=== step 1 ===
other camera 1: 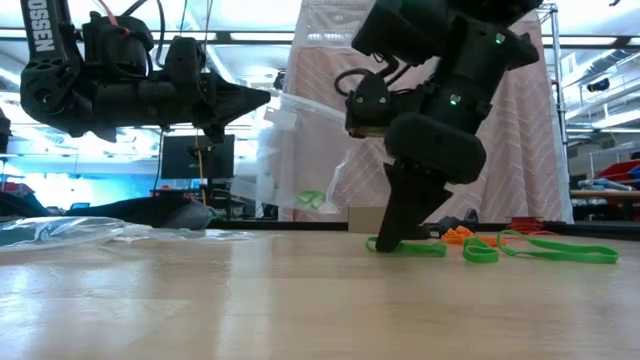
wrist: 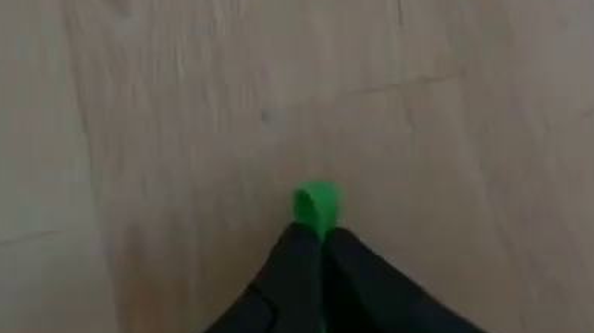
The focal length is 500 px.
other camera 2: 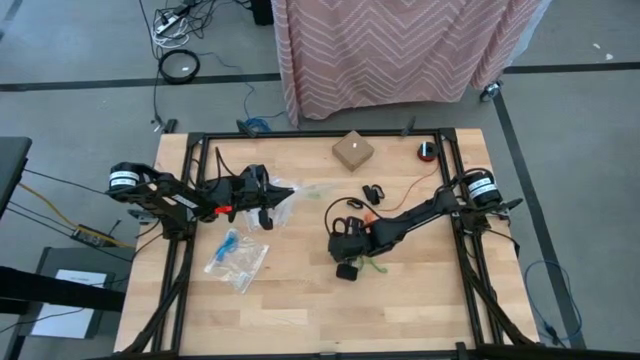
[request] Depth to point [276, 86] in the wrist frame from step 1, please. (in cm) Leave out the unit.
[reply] 10.9
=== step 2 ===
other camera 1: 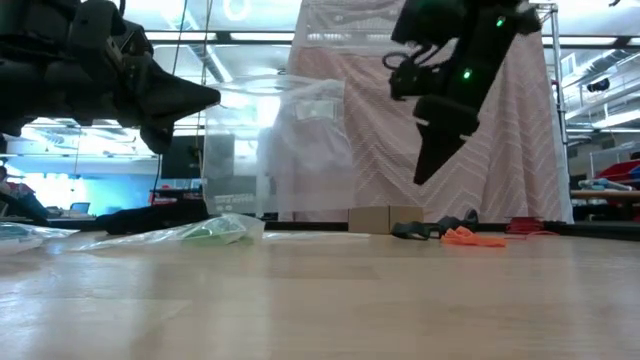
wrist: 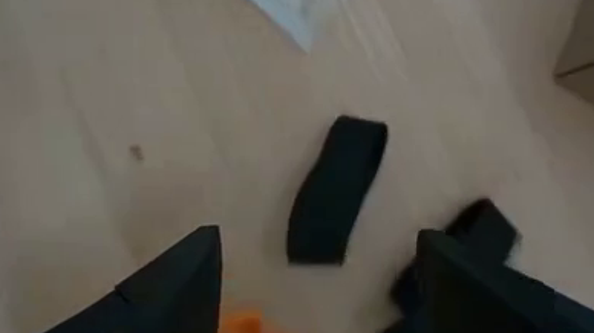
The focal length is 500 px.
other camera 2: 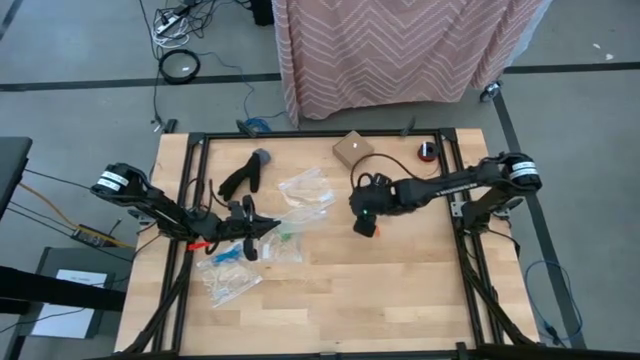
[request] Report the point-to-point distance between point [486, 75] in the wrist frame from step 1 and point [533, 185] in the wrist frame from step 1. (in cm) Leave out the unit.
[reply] 2.7
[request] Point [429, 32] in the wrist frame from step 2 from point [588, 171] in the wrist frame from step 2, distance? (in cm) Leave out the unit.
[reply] 9.5
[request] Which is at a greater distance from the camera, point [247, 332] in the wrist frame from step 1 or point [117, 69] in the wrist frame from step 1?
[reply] point [117, 69] in the wrist frame from step 1
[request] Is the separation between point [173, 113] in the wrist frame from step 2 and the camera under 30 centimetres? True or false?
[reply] true
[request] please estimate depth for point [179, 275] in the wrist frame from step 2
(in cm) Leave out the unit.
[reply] 7.9
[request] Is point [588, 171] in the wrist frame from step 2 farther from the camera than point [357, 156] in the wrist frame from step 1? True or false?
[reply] true
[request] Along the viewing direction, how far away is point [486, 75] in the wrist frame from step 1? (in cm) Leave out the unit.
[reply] 11.4
